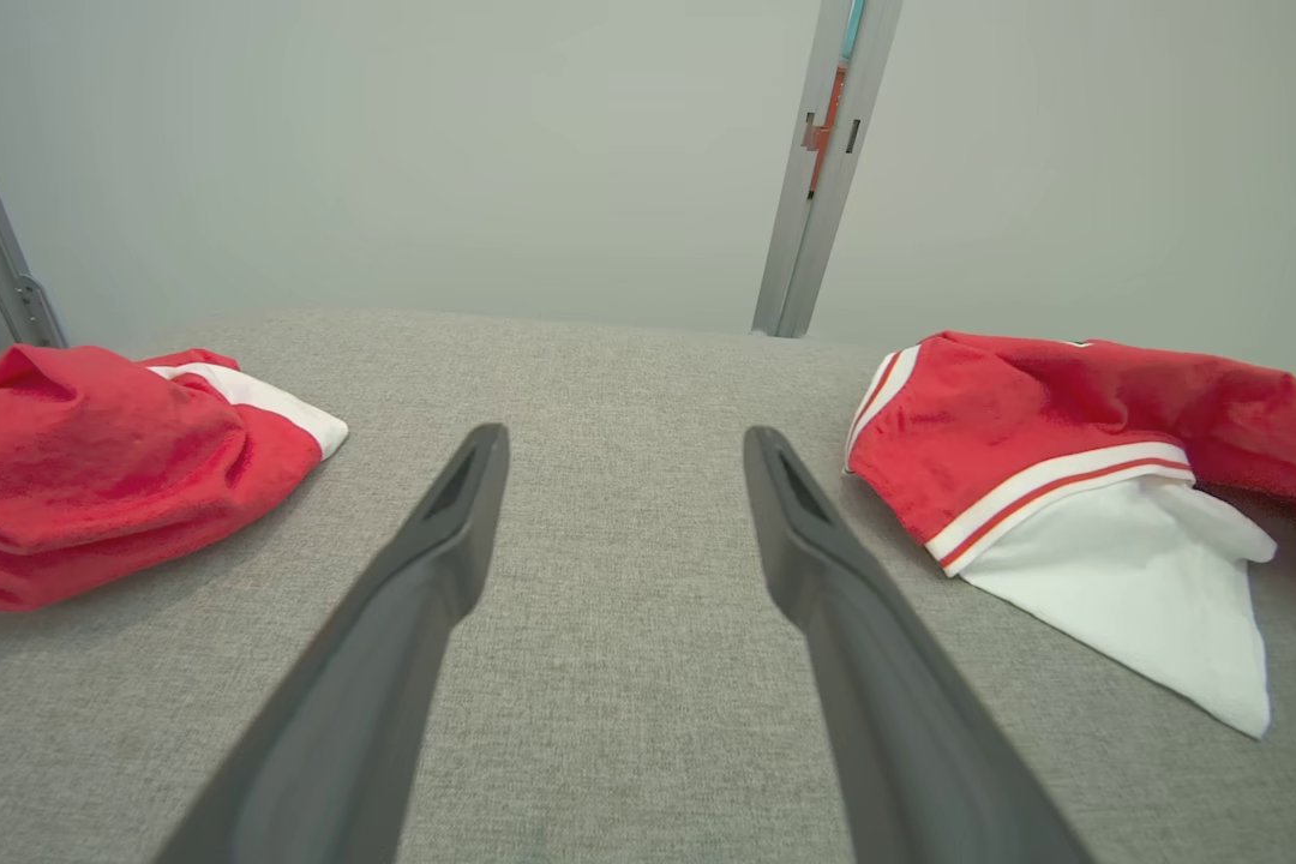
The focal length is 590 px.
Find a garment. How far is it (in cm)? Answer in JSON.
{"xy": [72, 469], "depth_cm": 18.4}
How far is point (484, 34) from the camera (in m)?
0.601
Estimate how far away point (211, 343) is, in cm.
39.0
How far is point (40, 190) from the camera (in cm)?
69.2
